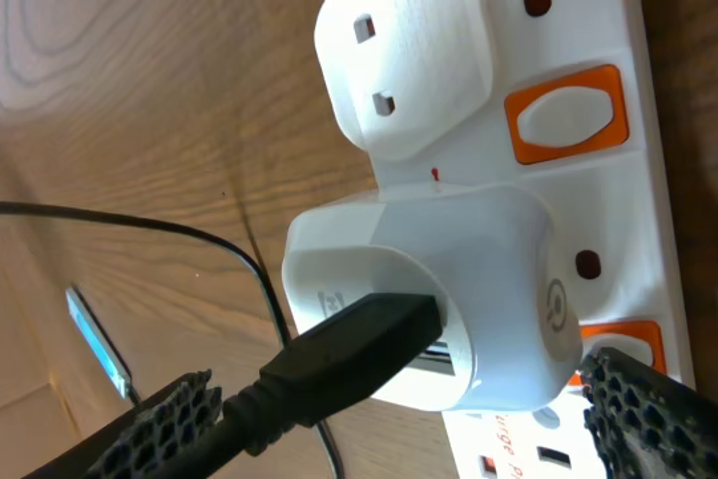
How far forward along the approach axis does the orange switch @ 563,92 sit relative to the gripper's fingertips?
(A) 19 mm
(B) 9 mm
A
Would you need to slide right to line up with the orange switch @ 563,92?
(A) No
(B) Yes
B
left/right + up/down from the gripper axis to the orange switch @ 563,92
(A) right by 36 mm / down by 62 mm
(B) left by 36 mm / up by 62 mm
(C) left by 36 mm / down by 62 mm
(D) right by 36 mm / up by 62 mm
D
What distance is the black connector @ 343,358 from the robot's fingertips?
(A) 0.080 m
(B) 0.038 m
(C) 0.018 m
B
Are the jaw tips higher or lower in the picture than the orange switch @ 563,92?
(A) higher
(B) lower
B
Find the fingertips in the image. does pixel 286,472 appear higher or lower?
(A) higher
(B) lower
B
